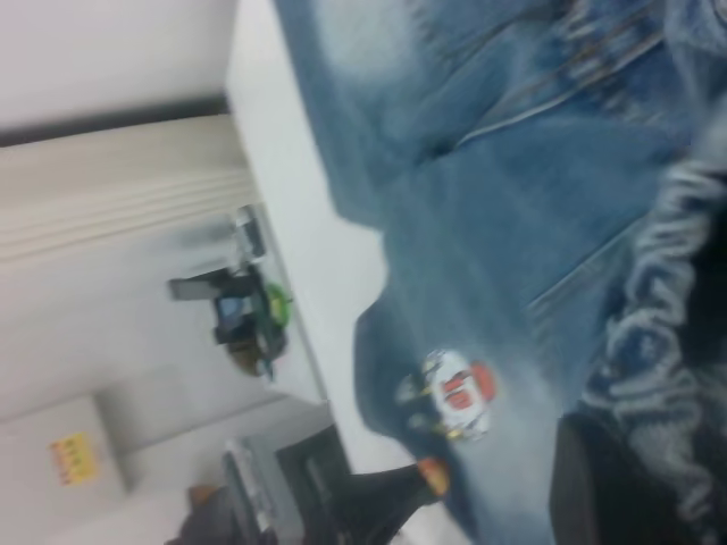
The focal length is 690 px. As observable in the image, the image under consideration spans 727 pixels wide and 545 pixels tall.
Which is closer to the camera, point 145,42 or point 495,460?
point 495,460

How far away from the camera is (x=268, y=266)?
2.000m

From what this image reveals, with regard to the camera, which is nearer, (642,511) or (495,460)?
(642,511)

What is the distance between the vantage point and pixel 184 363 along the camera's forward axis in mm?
3373

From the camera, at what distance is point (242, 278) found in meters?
2.451

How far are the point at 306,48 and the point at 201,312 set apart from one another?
2.989 metres

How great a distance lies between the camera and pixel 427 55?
33.8 centimetres

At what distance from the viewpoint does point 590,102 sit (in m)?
0.231

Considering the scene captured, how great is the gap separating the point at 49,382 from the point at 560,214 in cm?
332.8

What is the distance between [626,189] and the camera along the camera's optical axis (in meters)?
0.228

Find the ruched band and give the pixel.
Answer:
(671, 318)

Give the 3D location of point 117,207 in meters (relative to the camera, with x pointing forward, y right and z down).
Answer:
(1.034, -0.357, -0.106)

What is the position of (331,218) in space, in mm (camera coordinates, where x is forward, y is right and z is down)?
(669, -26, -58)

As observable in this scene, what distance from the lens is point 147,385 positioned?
10.946 ft

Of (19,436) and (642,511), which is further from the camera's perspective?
(19,436)

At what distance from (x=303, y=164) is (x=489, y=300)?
398 mm

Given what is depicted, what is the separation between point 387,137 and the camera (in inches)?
16.20

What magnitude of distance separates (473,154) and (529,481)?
0.179 m
